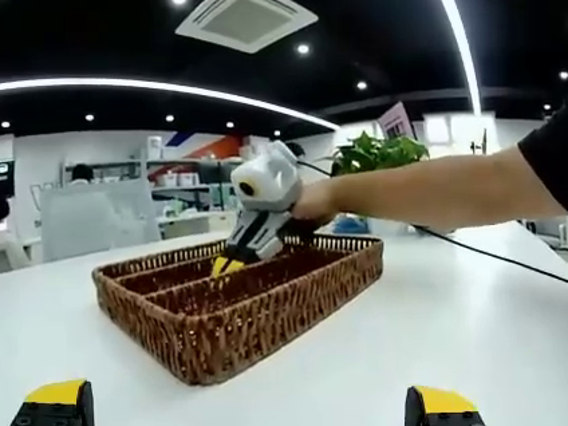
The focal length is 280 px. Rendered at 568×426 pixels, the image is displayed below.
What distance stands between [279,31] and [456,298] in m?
2.66

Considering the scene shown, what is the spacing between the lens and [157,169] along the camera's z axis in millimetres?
4044

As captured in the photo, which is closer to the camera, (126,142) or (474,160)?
(474,160)

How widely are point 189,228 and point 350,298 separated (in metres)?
2.97

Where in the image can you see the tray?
(237,319)

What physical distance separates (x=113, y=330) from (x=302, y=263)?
255 mm

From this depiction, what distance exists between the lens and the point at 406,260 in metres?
0.50

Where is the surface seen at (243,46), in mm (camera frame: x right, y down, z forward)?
(-351, -1677, 2444)

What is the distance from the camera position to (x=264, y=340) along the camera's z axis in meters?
0.20

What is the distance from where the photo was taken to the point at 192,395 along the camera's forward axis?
14.8cm

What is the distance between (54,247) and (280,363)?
947 millimetres

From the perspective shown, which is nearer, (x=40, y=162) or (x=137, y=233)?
(x=137, y=233)

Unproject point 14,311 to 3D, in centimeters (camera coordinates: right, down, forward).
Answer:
(-40.2, 13.2, 25.7)

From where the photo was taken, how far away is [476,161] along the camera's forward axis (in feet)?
0.97

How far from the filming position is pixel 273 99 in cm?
428.4

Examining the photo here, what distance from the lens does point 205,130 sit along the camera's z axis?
487.9 cm

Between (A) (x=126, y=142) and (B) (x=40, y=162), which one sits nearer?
(B) (x=40, y=162)

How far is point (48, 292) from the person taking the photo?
0.36m
